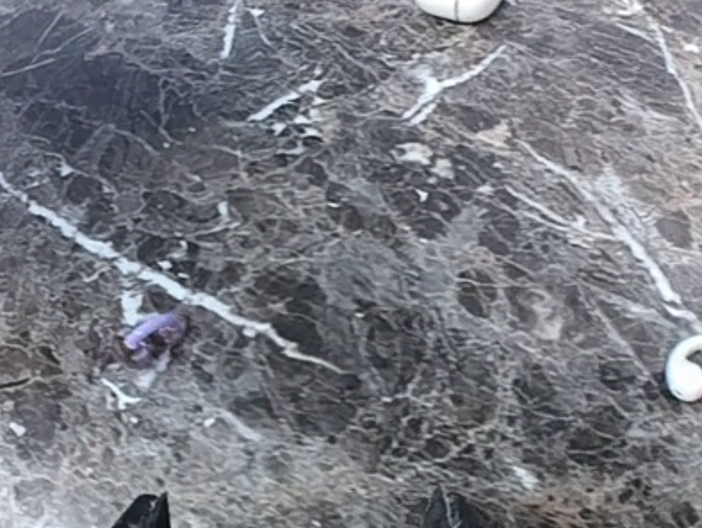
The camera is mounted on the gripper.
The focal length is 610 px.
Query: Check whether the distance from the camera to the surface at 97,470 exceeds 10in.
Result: No
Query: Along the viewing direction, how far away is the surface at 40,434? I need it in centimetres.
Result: 20.2cm
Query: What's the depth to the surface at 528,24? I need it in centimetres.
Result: 28.8cm
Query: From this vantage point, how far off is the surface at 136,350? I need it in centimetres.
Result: 21.7cm
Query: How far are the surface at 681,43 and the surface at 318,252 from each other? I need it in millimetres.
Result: 214mm
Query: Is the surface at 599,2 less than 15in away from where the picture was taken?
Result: Yes
